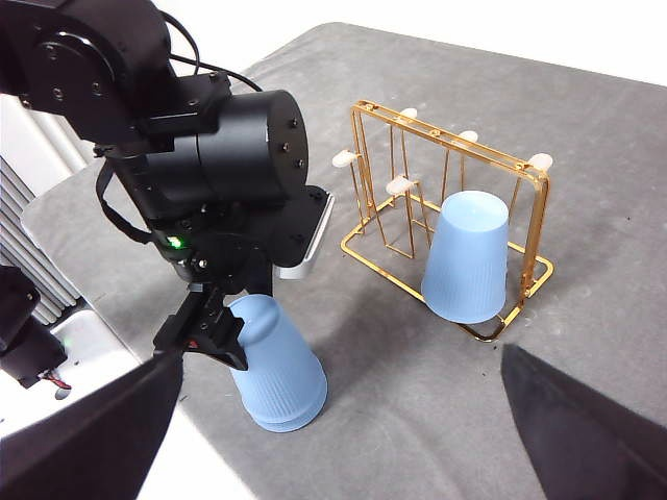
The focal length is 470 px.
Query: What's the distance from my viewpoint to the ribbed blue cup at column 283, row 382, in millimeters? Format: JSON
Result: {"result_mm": 413}
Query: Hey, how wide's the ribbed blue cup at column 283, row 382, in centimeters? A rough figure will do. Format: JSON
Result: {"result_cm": 7}
